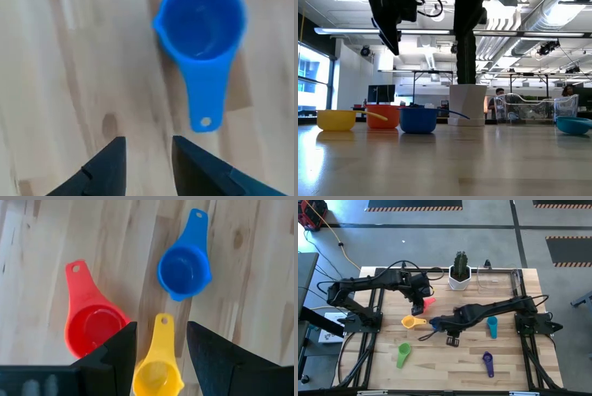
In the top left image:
### Calculate the gripper-frame translation, excluding approach, that aligns the gripper with the blue cup at (x=200, y=27). Answer in millimeters. A rough figure will do. Positive means right and up.
(63, 36)

### How far ahead, along the approach direction, is the blue cup at (x=200, y=27) from the gripper fingers, in millimeters? A rough figure will do.
178

